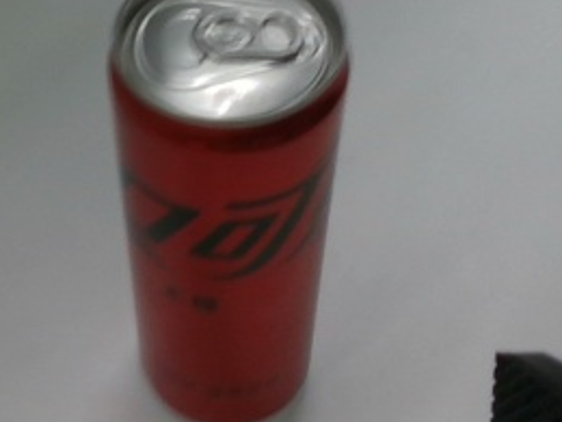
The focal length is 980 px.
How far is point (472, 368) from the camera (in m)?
0.296
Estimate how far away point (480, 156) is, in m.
0.340
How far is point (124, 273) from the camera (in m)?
0.326
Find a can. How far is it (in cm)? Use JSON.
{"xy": [230, 48], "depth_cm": 20.8}
